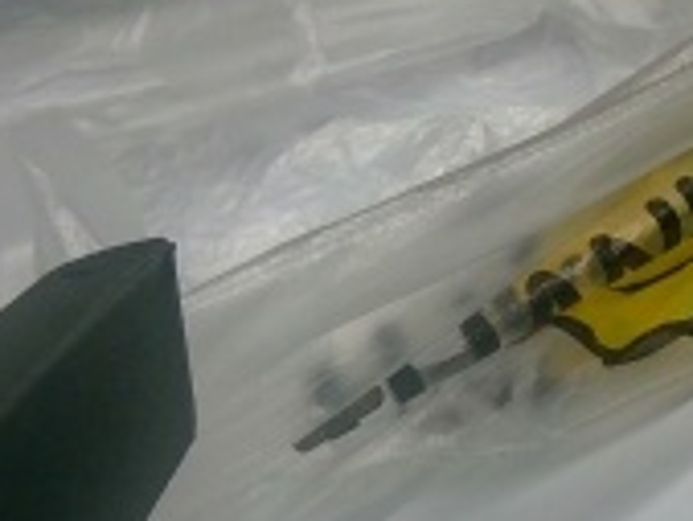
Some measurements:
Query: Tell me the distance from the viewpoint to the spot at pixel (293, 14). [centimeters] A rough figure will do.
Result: I'd estimate 29 cm.
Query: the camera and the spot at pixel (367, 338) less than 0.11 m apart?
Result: no
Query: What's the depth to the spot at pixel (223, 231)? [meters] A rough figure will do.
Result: Close to 0.25 m.
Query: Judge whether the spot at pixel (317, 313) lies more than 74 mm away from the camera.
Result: yes
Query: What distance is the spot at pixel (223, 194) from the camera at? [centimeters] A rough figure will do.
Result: The depth is 26 cm.
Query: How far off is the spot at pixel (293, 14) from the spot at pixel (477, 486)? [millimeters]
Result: 173 mm
